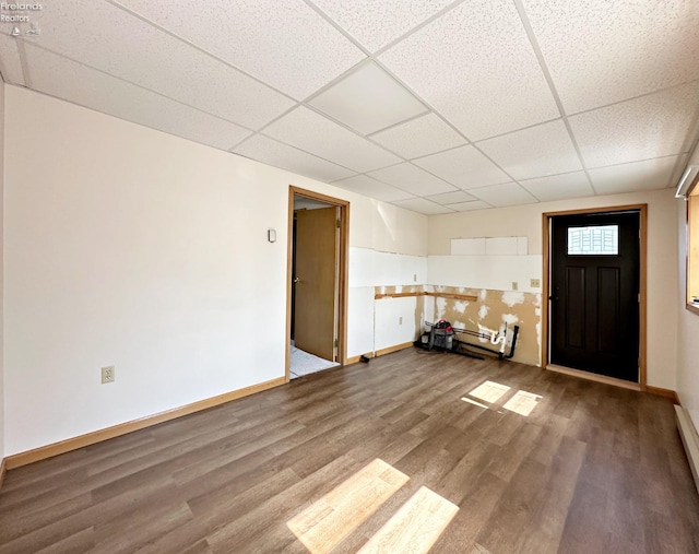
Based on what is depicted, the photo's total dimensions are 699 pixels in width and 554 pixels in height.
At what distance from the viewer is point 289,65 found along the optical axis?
157cm

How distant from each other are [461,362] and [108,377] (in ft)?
13.0

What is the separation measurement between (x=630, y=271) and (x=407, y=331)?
2965 mm

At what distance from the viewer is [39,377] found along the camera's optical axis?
6.36 ft

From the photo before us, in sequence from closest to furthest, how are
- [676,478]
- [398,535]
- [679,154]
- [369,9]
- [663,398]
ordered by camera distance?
[369,9]
[398,535]
[676,478]
[679,154]
[663,398]

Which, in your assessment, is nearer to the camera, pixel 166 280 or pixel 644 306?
pixel 166 280

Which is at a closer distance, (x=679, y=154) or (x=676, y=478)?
(x=676, y=478)

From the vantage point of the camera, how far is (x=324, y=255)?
4.25 metres

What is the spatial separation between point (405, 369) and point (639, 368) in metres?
2.64

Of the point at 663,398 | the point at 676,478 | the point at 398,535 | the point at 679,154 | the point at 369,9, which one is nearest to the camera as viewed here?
the point at 369,9

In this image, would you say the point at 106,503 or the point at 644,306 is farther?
the point at 644,306

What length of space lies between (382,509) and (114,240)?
250 centimetres

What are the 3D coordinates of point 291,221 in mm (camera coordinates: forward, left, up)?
(3340, 651, 620)

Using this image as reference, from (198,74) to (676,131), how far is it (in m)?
3.12

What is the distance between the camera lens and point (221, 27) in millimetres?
1345

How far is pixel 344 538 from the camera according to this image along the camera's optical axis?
143cm

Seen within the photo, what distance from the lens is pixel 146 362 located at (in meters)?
2.37

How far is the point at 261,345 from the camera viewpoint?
3.12 metres

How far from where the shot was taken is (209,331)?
2.72m

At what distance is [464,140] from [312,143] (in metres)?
1.23

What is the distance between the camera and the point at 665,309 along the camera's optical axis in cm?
331

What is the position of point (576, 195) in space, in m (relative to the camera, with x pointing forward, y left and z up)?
(3.75, -2.83, 1.02)

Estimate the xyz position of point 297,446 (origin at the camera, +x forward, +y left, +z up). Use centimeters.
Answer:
(217, 37, -122)
